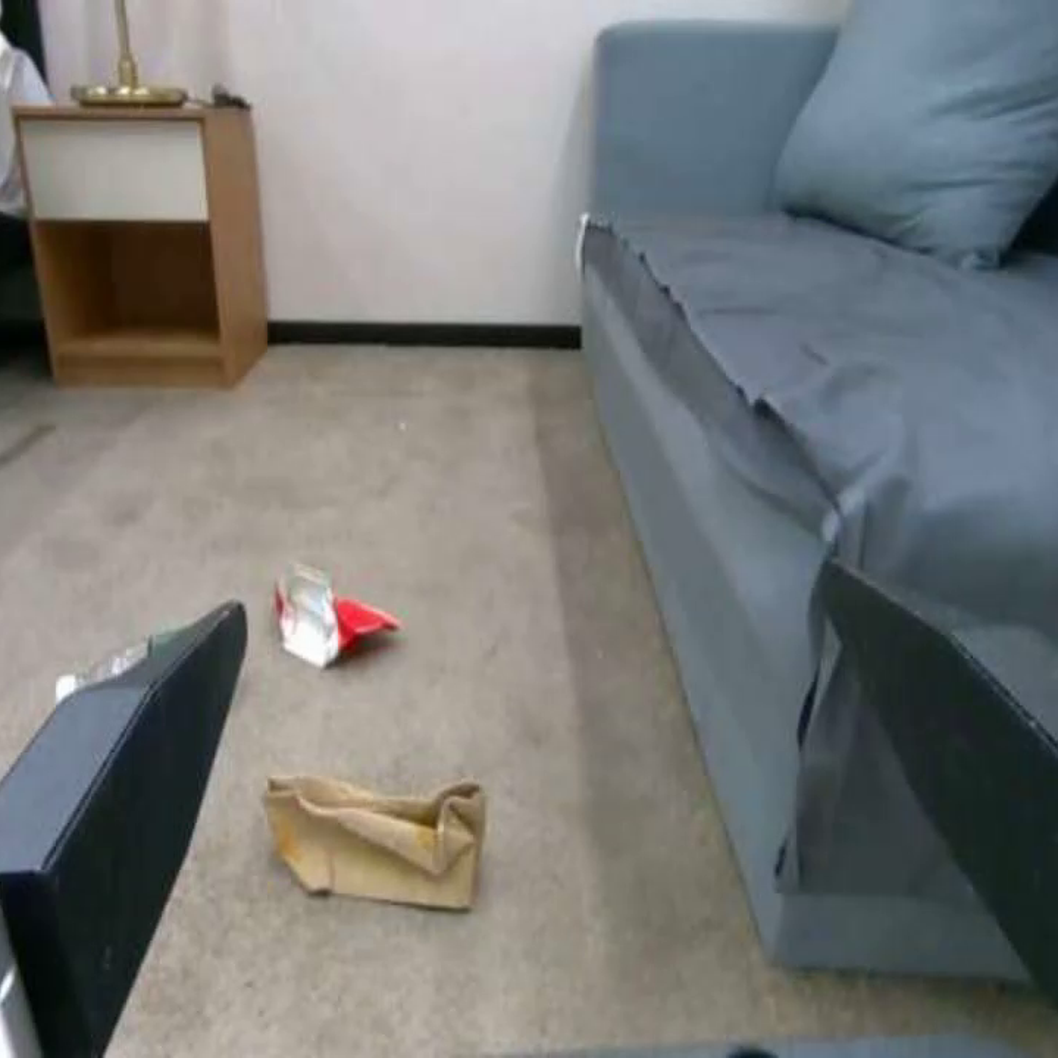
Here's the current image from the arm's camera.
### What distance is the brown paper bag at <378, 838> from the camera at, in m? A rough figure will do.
0.57 metres

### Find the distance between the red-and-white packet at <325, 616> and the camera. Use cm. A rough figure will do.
83 centimetres

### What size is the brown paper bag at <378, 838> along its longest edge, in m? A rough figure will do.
0.17 metres

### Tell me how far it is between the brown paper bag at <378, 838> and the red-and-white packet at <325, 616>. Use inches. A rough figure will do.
11 inches

